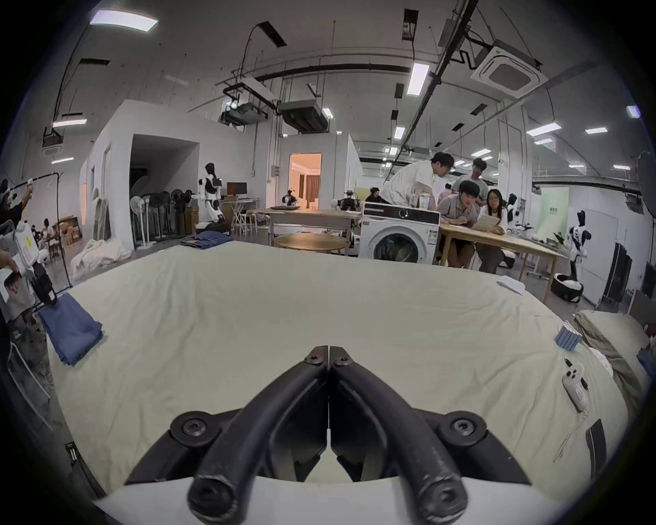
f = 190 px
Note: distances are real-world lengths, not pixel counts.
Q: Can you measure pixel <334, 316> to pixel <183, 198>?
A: Approximately 4.8 metres.
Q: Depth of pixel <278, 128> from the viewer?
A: Approximately 5.4 metres.
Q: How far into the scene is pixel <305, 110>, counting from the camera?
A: Approximately 4.1 metres.
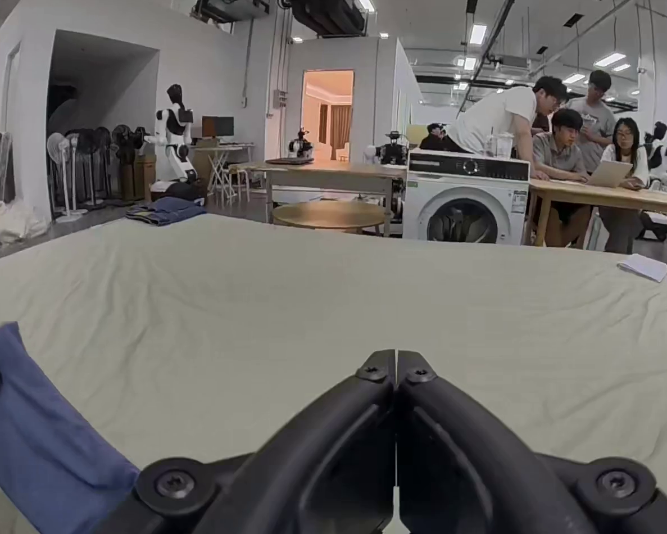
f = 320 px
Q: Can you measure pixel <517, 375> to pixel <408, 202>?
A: Approximately 1.2 metres.
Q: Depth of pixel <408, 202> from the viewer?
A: Approximately 1.4 metres.
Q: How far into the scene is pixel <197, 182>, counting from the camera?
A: Approximately 3.7 metres.
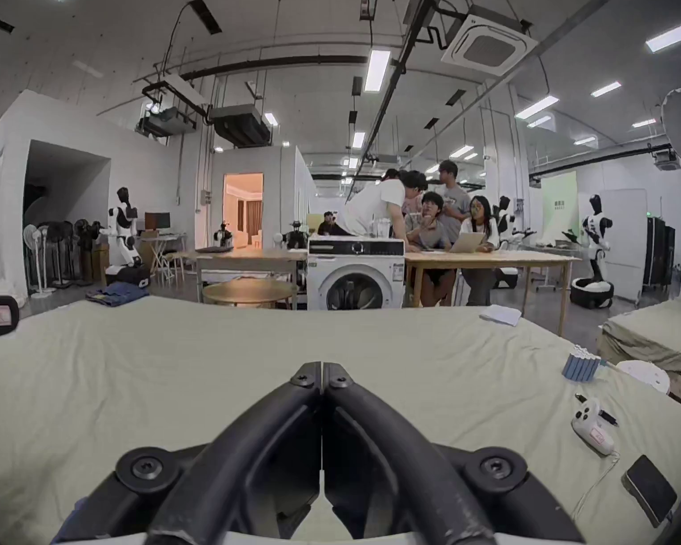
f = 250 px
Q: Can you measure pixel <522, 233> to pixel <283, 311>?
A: Approximately 4.2 metres.
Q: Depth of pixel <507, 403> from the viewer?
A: Approximately 0.4 metres.
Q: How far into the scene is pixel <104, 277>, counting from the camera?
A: Approximately 3.3 metres.
